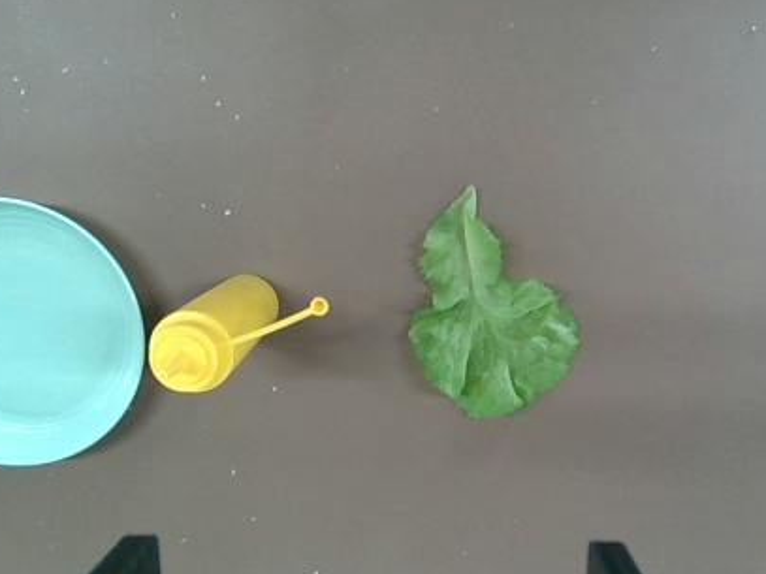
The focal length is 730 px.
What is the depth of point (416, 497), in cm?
57.3
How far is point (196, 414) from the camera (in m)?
0.558
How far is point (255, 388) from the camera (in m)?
0.555
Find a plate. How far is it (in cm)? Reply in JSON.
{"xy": [2, 322], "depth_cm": 53.6}
